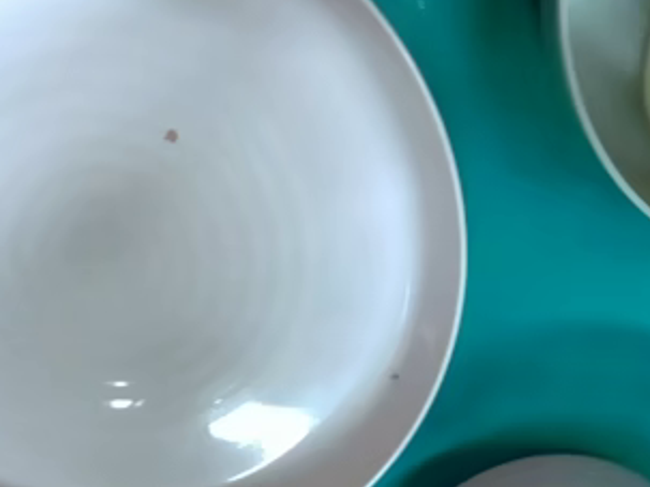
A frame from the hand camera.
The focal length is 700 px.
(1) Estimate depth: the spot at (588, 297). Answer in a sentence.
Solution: Looking through the camera, the spot at (588, 297) is about 19.8 centimeters away.
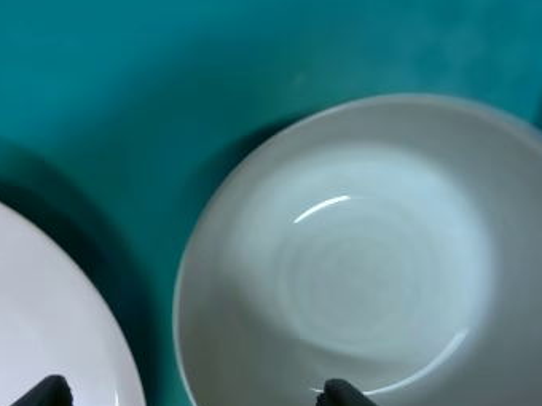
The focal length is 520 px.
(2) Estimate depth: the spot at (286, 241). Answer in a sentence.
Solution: Looking through the camera, the spot at (286, 241) is about 18.3 centimeters away.
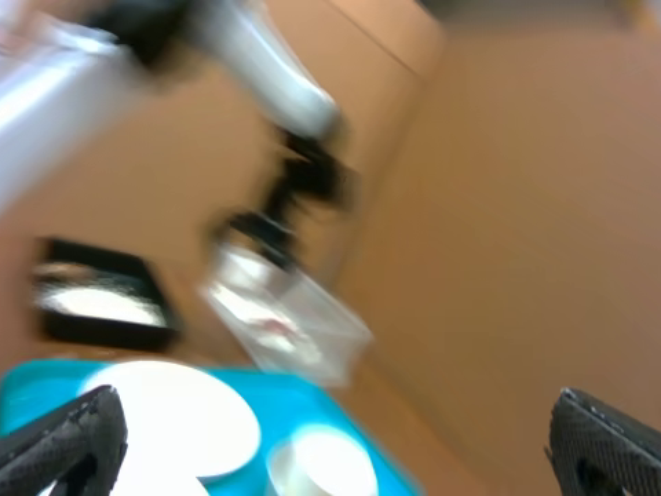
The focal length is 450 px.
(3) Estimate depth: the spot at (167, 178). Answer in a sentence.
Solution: Looking through the camera, the spot at (167, 178) is about 90.1 centimeters away.
